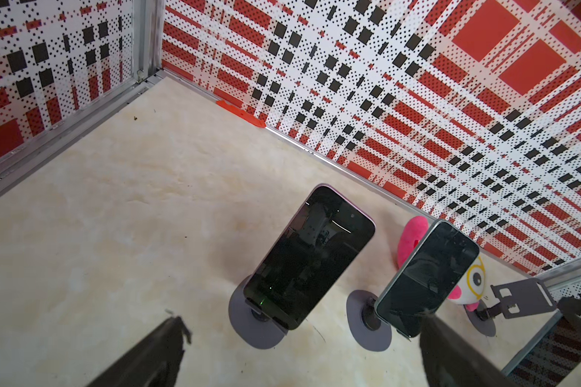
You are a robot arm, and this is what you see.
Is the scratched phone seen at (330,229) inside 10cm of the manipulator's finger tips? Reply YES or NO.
NO

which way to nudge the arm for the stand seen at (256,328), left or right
Left, no doubt.

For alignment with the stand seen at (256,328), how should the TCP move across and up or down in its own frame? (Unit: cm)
The gripper should go 5.4cm left and 19.4cm down.

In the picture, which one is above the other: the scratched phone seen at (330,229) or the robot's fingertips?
In the picture, the scratched phone seen at (330,229) is above the robot's fingertips.

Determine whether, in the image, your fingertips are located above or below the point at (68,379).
In the image, the fingertips are above the point at (68,379).

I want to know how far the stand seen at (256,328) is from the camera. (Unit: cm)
I'd estimate 30.9cm.

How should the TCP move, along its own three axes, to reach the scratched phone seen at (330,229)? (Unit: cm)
You'd move 3.0cm right, 5.3cm down and 13.8cm forward.

